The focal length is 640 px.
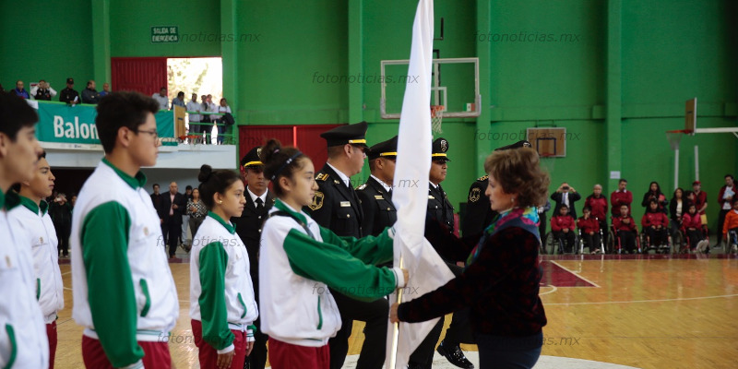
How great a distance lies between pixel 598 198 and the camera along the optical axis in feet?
46.3

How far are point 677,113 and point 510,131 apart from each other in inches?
163

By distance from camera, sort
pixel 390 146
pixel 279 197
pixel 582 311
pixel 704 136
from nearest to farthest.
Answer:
pixel 279 197 → pixel 390 146 → pixel 582 311 → pixel 704 136

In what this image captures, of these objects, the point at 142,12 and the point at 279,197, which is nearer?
the point at 279,197

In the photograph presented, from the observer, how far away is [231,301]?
10.7 feet

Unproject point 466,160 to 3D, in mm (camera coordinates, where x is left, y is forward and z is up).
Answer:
(-2486, 16344, 624)

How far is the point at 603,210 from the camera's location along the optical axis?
14.0m

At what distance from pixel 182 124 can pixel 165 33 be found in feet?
10.9

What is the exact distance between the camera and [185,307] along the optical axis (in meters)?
7.66

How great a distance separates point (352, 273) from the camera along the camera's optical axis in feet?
8.06

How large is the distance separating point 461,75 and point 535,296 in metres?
14.2

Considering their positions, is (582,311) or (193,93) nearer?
(582,311)

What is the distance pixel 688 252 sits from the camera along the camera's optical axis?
13375 millimetres

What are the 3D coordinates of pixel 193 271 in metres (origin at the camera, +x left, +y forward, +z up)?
(0.92, 3.33, -0.45)

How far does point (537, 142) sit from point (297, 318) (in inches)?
568

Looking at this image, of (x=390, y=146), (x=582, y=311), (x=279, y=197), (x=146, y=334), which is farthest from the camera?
(x=582, y=311)

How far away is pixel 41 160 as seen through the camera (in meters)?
3.53

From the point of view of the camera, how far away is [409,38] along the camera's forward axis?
1642 centimetres

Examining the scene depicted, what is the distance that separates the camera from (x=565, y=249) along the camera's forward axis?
539 inches

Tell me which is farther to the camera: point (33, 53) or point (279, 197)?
point (33, 53)

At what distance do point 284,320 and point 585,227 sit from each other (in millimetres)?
12168

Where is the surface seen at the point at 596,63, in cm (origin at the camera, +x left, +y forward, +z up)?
(-576, 1620, 307)

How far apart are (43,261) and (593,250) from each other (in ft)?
39.9
